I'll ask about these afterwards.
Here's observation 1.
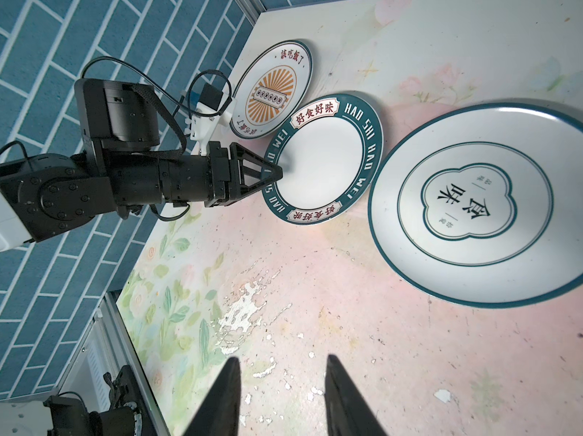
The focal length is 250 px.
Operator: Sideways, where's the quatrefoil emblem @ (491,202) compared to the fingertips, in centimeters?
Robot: Estimate: 20.1 cm to the right.
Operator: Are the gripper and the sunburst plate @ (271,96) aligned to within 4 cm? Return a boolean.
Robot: False
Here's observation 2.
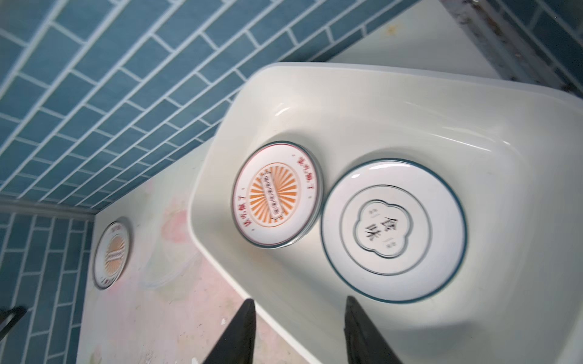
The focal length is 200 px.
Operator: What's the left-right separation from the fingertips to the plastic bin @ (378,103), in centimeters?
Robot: Something like 12.7 cm to the right.
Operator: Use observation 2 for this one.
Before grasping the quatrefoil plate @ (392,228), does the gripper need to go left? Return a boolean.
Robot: False
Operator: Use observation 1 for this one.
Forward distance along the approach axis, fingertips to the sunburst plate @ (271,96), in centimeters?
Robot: 42.6 cm from the fingertips.
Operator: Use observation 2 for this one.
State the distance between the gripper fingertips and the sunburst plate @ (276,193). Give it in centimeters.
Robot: Looks like 27.9 cm.
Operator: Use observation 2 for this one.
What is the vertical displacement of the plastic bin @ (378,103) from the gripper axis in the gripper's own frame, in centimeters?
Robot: A correction of 5.6 cm up.
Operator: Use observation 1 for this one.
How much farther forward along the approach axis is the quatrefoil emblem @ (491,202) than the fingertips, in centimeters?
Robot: 15.4 cm in the pointing direction.
